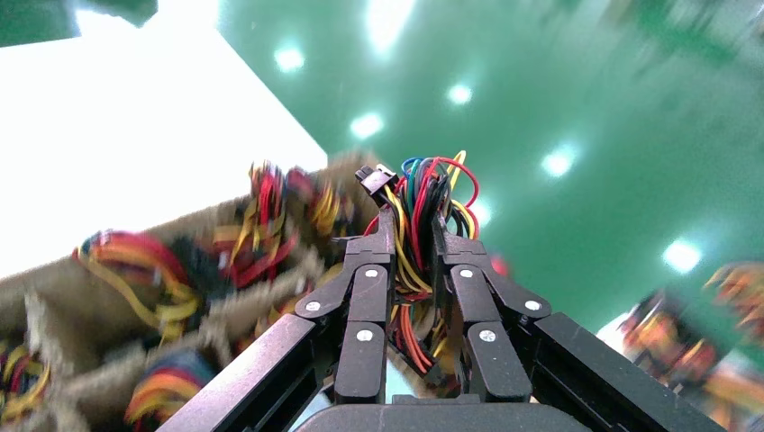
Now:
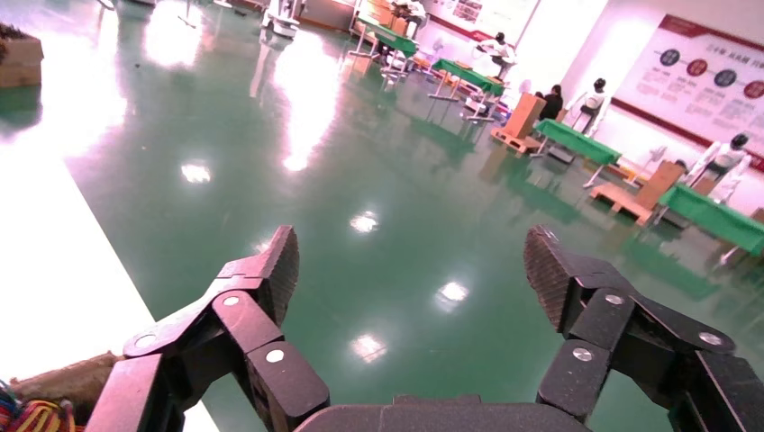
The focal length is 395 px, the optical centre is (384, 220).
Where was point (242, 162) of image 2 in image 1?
[340, 27]
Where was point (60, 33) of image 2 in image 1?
out of view
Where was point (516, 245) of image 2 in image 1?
[645, 95]
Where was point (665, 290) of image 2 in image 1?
out of view
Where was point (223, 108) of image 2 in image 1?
out of view
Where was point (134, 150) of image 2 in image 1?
[239, 26]
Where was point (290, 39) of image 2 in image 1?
out of view
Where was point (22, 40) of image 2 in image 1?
out of view
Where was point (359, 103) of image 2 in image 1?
out of view
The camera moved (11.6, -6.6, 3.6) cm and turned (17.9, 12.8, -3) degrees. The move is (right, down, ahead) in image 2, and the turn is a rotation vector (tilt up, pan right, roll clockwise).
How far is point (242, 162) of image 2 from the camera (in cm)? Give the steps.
Same point in image 1: (340, 27)
Lens distortion: small
Corrected for the turn = (340, 27) rotated by (-17.9, -12.8, 3) degrees = (262, 154)
Disparity in x = 262 - 242 = 20 px
Pixels from centre = 262 - 384 = -122 px
Depth = (focal length * move right - pixels from centre * move ahead) / disparity = (395 * 11.6 - (-122) * 3.6) / 20 = (4582 - (-439.2)) / 20 = 5021.2 / 20 = 251.1 cm
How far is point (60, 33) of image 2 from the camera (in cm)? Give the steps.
Same point in image 1: out of view, so can't triangulate
Estimated depth ~ 315.2 cm
